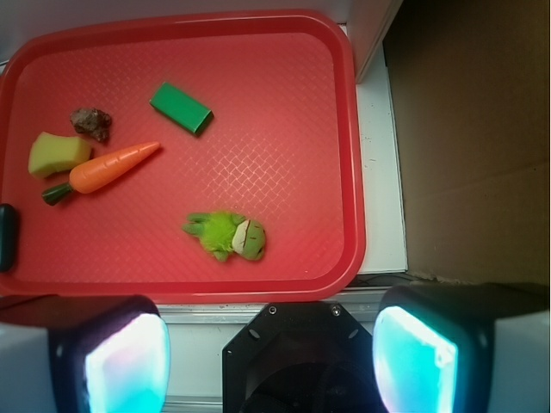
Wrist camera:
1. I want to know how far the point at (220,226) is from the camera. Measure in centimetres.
It's about 26.2 cm away.
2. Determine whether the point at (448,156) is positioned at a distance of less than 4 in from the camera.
no
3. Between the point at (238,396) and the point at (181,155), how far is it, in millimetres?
About 242 mm.
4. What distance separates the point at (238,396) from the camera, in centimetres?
Depth: 25.1 cm.
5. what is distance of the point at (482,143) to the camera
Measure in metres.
The point at (482,143) sits about 0.171 m away.
